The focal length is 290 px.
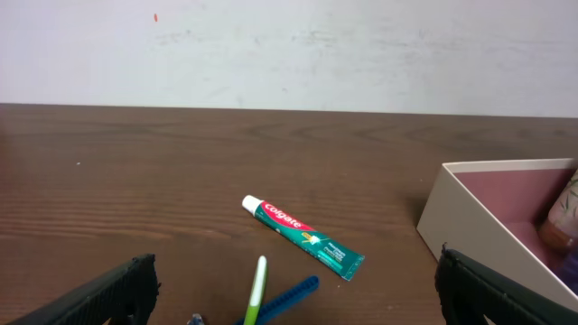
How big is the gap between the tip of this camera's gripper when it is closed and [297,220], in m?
0.222

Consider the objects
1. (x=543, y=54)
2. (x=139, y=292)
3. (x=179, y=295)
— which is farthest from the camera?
(x=543, y=54)

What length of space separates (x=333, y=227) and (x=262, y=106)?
344 mm

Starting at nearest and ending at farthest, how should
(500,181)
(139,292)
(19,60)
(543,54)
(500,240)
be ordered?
(139,292)
(500,240)
(500,181)
(19,60)
(543,54)

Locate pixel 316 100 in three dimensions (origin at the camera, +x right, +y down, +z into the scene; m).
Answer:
(0.052, -0.128, 0.601)

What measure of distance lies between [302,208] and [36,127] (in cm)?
48.5

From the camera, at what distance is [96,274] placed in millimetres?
269

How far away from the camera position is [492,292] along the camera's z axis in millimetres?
66

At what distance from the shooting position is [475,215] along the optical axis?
239 millimetres

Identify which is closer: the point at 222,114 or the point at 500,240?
the point at 500,240

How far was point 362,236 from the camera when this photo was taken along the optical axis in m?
0.325

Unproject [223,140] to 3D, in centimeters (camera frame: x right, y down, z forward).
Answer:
(-11.3, -3.8, 49.0)

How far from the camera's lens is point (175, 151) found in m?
0.456

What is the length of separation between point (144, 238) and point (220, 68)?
1.180 ft

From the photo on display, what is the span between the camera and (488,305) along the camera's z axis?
0.066 metres

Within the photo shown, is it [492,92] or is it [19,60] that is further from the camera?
[492,92]

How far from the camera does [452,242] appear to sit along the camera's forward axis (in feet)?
0.886

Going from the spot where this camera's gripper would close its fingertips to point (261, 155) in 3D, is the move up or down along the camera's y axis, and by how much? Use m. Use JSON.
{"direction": "up", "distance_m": 0.045}

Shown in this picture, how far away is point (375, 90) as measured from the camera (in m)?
0.595

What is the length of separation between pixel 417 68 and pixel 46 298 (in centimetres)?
63.8

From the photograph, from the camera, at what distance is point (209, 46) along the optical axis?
53.3 cm

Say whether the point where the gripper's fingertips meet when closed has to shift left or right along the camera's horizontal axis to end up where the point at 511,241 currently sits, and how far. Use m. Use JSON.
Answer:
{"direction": "right", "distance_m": 0.157}

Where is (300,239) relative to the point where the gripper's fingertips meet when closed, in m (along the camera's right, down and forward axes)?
(0.010, 0.044, 0.204)

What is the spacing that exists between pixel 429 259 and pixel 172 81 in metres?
0.523

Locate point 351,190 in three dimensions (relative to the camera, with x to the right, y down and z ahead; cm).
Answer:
(8.1, 3.6, 39.5)

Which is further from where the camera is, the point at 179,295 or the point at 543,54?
the point at 543,54

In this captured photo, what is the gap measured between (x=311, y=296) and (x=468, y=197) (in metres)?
0.161
